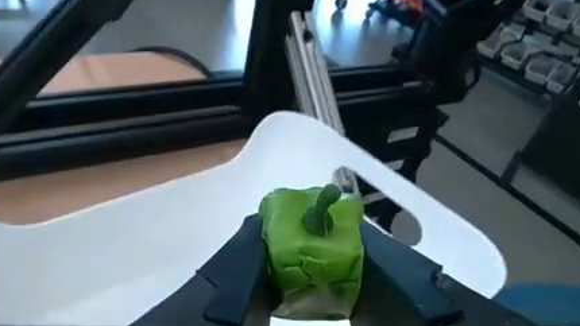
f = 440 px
(1) what length is the green pepper at (312, 217)
Give it in centimetres. Tell me briefly.
Solution: Around 2.8 centimeters, longest side.
(2) Is the width of the green pepper at (312, 217) above 4 centimeters? Yes or no?
Solution: no
(3) Need depth of the green pepper at (312, 217) from the camera. Give it in centimetres. Answer in a sentence.
Solution: The depth is 9.1 centimeters.
(4) how far the white tray at (78, 270) from the green pepper at (312, 217)
Give it in centimetres. Answer in a sentence.
Solution: They're about 15.8 centimeters apart.
(5) How far away from the viewer does the white tray at (78, 270) sit? Give it in centimetres. Tell me briefly.
Solution: Roughly 20.7 centimeters from the viewpoint.
